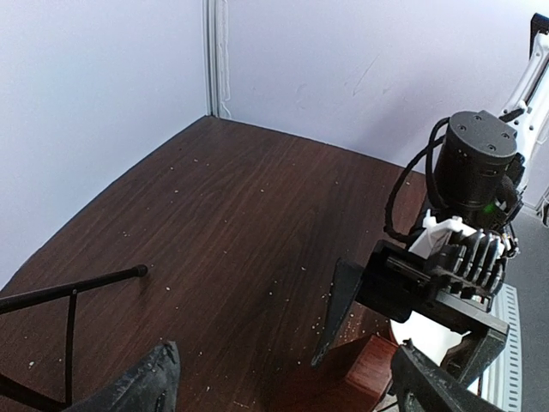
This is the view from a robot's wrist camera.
Q: Not the pixel distance, the real one: how far is point <275, 393> from point <361, 312>?
[1] 11 inches
[2] 18 inches
[3] 7 inches
A: [3]
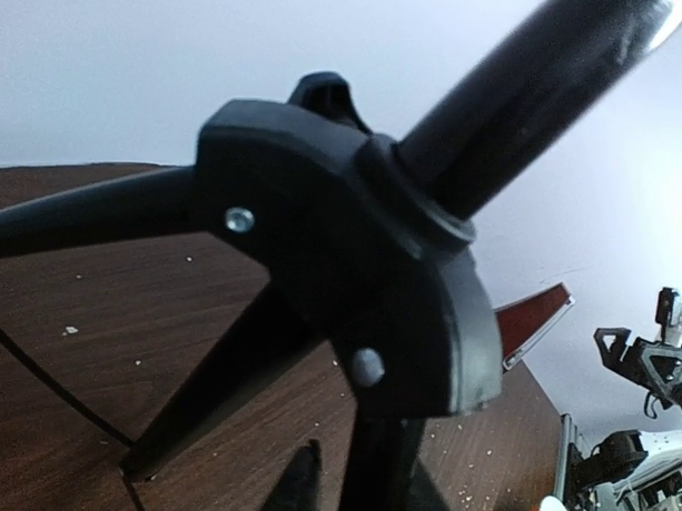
Q: Not the pixel distance, the real one: how far is point <315, 101> from point <616, 136>?
[1] 90 inches
[2] 33 inches
[3] 20 inches
[4] 55 inches
A: [2]
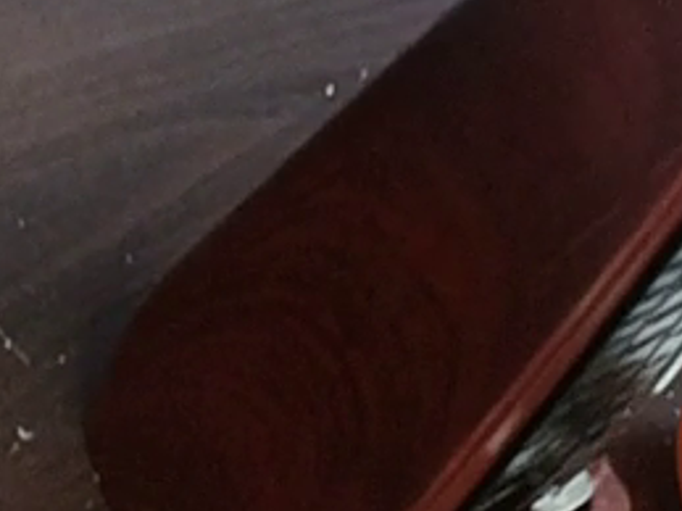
Q: Not the pixel distance, the real one: how far is point <464, 491> from point <151, 90>?
[1] 4 inches
[2] 8 inches
[3] 16 inches
A: [2]
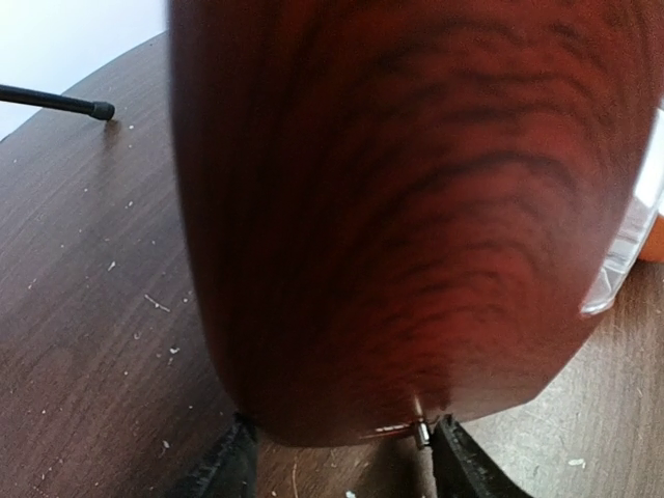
Q: Not the pixel distance, the real one: how far is point <599, 431> from point <174, 191>?
[1] 10 inches
[2] 21 inches
A: [1]
